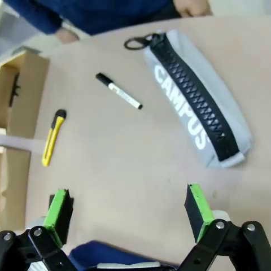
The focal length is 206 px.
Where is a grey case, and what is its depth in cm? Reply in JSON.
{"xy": [197, 101], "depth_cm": 22.6}
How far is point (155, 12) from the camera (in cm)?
43.5
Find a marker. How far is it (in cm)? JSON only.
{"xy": [119, 91], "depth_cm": 39.6}
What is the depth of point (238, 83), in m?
0.273
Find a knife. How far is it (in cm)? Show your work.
Position in the image: (53, 137)
Opposite edges: (43, 164), (62, 109)
Size in pixels = sqrt((62 - 43)**2 + (164 - 109)**2) = 58 px
True size ~ 14.7 cm
Depth = focal length * true size / size in pixels = 206 * 14.7 / 58 = 52.2 cm
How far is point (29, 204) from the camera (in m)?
0.535
